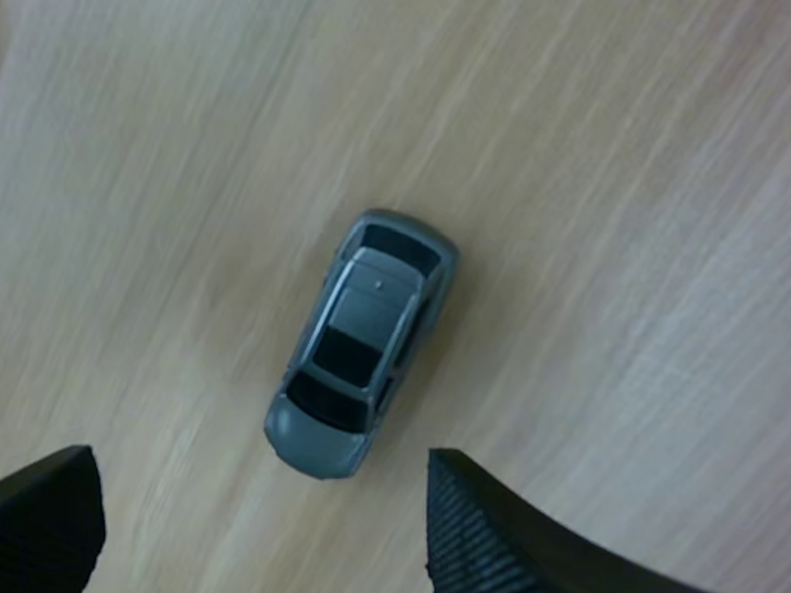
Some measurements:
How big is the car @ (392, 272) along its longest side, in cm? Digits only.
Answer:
6.9
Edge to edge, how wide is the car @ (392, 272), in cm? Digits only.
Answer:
2.6
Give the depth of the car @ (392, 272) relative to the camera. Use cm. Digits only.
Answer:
13.0
